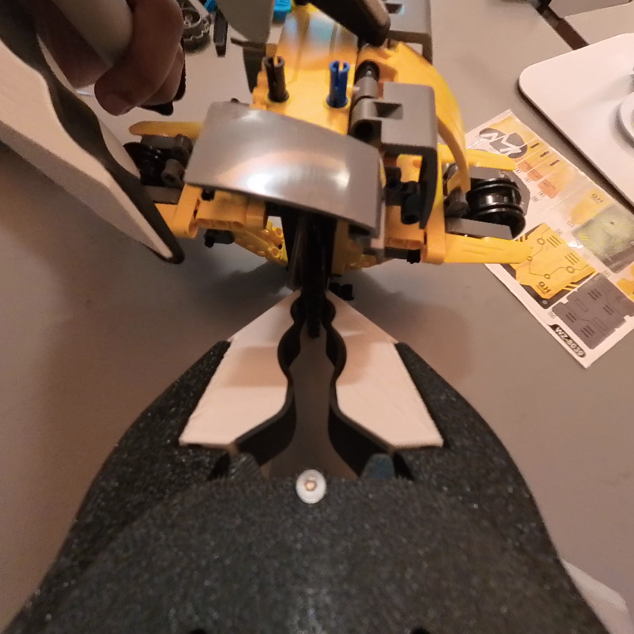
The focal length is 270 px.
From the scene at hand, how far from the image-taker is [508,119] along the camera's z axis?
0.781ft

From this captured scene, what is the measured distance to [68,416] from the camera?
0.528 feet

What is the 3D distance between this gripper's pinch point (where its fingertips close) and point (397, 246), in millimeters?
53

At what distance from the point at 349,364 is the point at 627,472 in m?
0.20

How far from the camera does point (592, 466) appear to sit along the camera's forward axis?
0.15m

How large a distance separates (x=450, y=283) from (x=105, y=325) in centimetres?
24.0

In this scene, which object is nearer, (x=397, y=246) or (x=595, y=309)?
(x=397, y=246)

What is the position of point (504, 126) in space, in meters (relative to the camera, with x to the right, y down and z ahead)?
(0.166, -0.168, 0.235)

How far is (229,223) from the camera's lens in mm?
120

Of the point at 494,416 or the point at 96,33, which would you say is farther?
the point at 494,416

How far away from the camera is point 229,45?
263 millimetres

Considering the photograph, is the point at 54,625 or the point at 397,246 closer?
the point at 54,625

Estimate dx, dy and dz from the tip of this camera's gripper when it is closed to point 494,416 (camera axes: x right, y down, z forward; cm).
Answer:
(10.9, 7.6, 1.1)

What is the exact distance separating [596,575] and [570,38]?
458mm

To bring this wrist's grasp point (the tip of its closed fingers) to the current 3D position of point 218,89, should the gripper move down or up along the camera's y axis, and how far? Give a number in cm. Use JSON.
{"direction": "up", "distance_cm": 19.6}

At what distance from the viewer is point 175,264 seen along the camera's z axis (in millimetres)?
192

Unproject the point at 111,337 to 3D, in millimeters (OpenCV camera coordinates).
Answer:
(-136, 14, 176)

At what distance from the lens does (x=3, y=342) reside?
174 millimetres

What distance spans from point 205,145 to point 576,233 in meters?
0.27

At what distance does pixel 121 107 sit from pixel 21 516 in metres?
0.22

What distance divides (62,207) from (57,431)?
16.6 cm

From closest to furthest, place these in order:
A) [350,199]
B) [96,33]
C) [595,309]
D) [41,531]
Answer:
[350,199] < [96,33] < [41,531] < [595,309]

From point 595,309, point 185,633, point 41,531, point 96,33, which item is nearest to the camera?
point 185,633

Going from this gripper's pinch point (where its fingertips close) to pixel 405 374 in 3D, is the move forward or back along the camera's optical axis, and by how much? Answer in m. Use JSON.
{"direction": "back", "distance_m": 0.070}

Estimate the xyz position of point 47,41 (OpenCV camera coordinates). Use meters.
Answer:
(-0.117, -0.120, 0.116)

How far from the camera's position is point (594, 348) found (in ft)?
0.58

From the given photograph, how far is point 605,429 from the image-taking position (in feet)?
0.53
